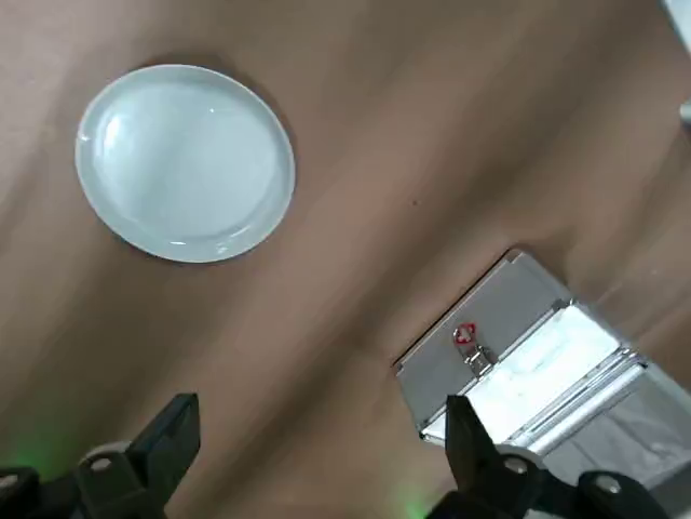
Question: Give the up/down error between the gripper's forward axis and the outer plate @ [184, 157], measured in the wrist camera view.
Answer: 4.7 inches up

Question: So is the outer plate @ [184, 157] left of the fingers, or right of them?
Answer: left

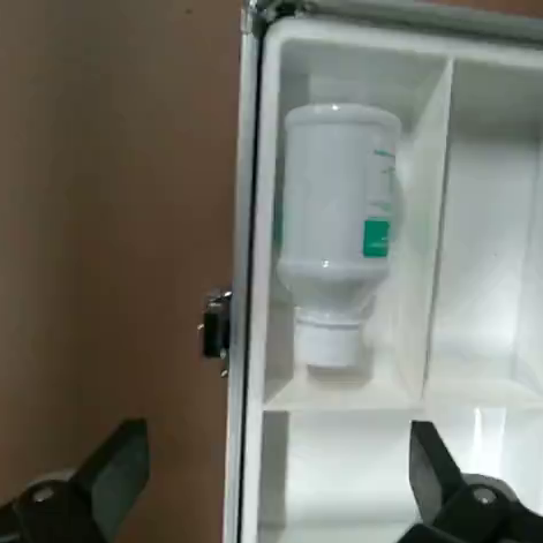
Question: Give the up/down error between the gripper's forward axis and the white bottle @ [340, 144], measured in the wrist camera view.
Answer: 3.9 inches up

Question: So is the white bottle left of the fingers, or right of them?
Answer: right

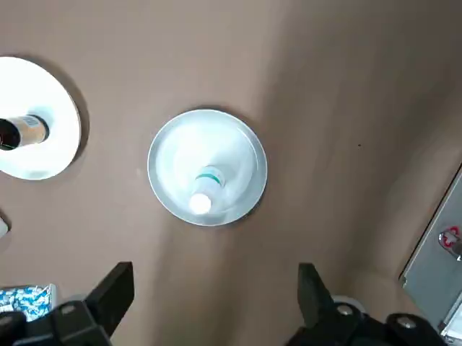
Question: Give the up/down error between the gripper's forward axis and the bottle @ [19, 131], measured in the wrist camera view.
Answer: 3.3 inches up

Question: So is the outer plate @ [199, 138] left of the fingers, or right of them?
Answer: left

